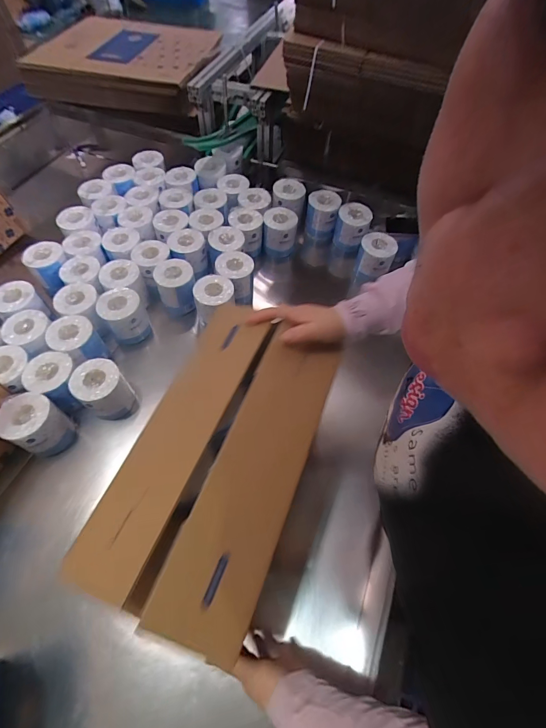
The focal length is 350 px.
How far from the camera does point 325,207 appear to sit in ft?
3.73

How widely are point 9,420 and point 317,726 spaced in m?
0.69

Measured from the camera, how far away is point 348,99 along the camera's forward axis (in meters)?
0.97

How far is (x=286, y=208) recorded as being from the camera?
1.13m

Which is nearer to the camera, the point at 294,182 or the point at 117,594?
the point at 117,594

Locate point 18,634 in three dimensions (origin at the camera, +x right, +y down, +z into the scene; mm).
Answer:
(-551, 584, 764)

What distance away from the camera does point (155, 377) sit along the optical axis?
2.898 ft

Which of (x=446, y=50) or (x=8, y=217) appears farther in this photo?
(x=8, y=217)

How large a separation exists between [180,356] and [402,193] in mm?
857

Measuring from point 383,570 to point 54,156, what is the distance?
72.72 inches

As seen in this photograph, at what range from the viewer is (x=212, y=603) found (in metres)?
0.35

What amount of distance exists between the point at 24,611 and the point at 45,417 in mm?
442

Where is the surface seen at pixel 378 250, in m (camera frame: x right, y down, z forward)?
(0.302, -0.322, 1.006)

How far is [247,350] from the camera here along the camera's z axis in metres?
0.49

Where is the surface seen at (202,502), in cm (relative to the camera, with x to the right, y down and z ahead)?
(-7.9, 15.5, 39.6)

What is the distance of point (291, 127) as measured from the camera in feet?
3.43

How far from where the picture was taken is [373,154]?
1123 mm

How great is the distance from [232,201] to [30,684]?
1220 mm

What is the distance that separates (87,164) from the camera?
142.2cm

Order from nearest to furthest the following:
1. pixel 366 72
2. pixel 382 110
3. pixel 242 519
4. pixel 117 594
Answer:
pixel 117 594
pixel 242 519
pixel 366 72
pixel 382 110

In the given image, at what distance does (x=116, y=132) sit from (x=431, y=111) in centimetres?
116.6

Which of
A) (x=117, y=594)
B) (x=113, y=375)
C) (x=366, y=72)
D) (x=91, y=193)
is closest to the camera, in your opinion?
(x=117, y=594)
